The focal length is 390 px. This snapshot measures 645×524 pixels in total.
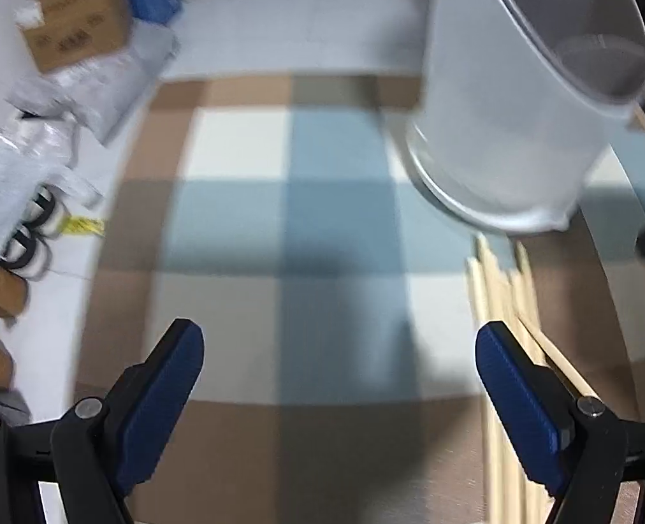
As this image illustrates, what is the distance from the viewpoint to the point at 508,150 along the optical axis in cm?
15.2

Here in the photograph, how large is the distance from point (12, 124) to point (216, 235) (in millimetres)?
894

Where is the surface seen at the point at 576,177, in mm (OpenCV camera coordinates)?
(124, -39, 160)

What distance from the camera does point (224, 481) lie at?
147 millimetres

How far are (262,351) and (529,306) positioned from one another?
0.137m

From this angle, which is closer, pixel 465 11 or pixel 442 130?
pixel 465 11

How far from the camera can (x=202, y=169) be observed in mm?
225

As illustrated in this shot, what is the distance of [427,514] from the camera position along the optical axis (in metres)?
0.140

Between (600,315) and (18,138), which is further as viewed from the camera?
(18,138)

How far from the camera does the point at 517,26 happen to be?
0.104m

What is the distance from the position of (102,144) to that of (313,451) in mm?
886

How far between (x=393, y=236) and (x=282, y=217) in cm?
6.0

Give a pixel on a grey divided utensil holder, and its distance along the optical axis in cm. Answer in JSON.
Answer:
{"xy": [524, 58], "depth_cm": 11.2}

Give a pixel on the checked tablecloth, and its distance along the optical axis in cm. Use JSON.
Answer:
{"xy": [313, 186], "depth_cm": 22.1}

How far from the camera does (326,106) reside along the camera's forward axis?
253 millimetres

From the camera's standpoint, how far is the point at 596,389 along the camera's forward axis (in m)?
0.161

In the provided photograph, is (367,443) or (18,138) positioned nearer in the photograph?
(367,443)

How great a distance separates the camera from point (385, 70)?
92.6 centimetres

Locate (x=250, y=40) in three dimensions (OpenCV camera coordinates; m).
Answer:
(-0.216, -0.632, 0.989)
